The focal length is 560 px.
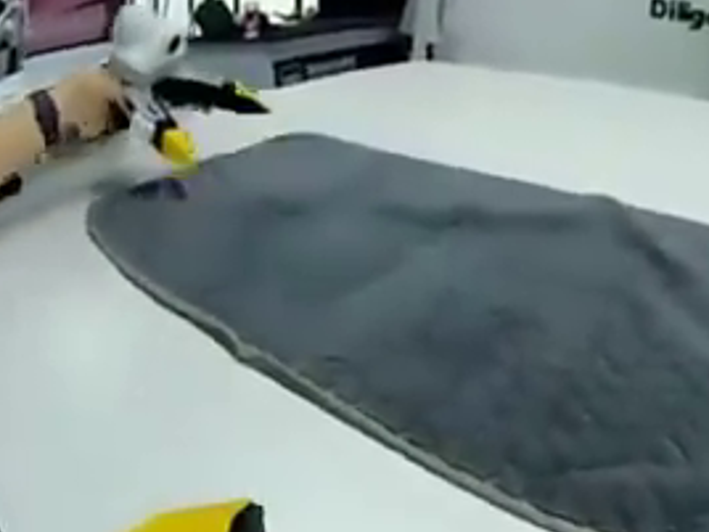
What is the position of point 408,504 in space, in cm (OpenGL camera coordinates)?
(1.6, -9.4, -21.1)

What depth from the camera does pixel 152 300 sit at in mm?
380

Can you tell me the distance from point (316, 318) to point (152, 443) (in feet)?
0.390

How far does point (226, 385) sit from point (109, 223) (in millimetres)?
288

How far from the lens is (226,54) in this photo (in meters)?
2.607

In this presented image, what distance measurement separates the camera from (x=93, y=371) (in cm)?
31.2

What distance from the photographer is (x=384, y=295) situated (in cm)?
33.9

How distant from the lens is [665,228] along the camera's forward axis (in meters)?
0.388

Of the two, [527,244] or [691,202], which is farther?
[691,202]

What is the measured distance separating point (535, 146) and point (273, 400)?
0.483 metres

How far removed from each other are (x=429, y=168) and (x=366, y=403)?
34.7cm

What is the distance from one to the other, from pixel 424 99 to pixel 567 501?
82.0 centimetres

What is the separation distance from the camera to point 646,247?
0.359 meters

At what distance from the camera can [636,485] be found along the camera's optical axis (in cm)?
18.8

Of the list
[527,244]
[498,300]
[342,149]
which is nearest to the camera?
[498,300]

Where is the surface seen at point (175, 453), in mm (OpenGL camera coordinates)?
(-91, -85, -249)

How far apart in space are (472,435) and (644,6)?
280.4 centimetres

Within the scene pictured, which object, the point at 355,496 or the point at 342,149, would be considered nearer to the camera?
the point at 355,496

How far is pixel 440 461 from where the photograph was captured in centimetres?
22.5

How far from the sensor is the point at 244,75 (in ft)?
8.514

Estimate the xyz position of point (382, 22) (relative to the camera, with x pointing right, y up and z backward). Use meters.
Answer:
(0.079, 1.341, -2.946)

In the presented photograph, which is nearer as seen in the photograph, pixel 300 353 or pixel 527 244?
pixel 300 353

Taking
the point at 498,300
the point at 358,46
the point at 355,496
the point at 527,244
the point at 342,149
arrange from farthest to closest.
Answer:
the point at 358,46 > the point at 342,149 > the point at 527,244 > the point at 498,300 > the point at 355,496
